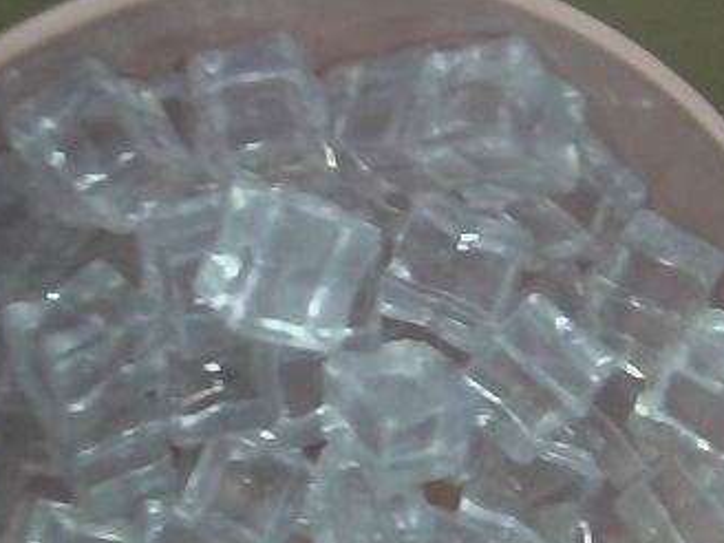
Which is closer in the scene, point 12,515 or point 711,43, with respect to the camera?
point 12,515

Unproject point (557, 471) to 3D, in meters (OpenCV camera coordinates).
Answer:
(0.041, 0.042, 0.218)

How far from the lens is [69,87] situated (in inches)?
6.60

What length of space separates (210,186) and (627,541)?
0.118 metres

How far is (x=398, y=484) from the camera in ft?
0.695

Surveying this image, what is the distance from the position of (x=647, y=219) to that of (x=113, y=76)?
104 millimetres

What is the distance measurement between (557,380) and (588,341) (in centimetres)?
1.0

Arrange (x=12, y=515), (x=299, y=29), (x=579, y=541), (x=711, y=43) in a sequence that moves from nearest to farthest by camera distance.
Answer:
(x=299, y=29), (x=12, y=515), (x=579, y=541), (x=711, y=43)

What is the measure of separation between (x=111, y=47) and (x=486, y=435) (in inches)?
4.29

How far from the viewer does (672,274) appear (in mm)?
202

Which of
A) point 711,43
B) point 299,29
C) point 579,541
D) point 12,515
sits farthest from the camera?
point 711,43

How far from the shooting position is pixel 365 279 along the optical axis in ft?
0.640

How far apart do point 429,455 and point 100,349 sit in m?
0.070

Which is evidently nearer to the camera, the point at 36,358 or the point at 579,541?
the point at 36,358

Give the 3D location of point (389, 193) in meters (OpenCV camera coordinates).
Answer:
(0.005, -0.015, 0.195)

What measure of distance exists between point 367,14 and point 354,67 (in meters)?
0.011

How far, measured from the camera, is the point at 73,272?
7.32 inches

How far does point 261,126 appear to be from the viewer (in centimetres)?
18.5

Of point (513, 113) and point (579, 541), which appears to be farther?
point (579, 541)

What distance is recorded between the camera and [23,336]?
186 mm

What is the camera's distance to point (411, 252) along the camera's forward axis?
19.7cm

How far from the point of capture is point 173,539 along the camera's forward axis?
0.688 ft

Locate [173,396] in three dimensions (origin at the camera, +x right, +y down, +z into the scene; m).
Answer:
(-0.038, 0.025, 0.202)
